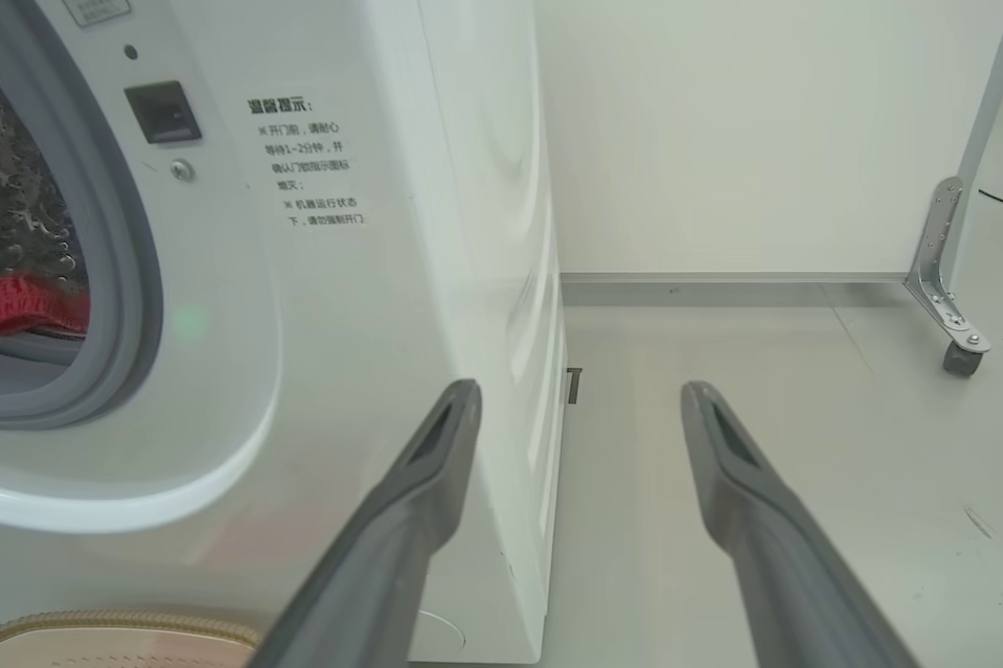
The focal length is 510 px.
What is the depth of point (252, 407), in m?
0.27
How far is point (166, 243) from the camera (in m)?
0.22
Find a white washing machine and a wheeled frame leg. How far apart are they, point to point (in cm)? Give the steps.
White washing machine: at (237, 146), depth ≈ 17.8 cm
Wheeled frame leg: at (966, 347), depth ≈ 67.8 cm
Offset in the image plane ≈ 66.7 cm
Depth offset = 67.8 − 17.8 = 50.0 cm
Straight-line distance = √(offset in the image plane² + depth offset²) = √(66.7² + 50.0²) = 83.4 cm
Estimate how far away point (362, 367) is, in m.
0.23
